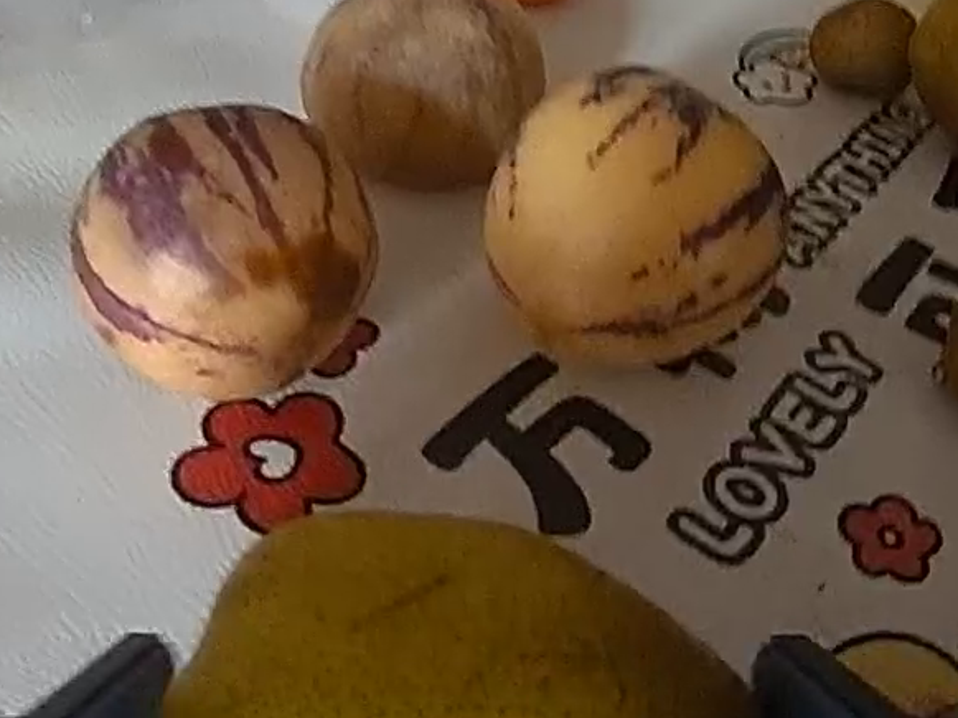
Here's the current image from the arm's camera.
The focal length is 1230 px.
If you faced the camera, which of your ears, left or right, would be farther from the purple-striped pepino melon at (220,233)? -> left
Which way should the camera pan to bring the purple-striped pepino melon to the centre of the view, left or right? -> left
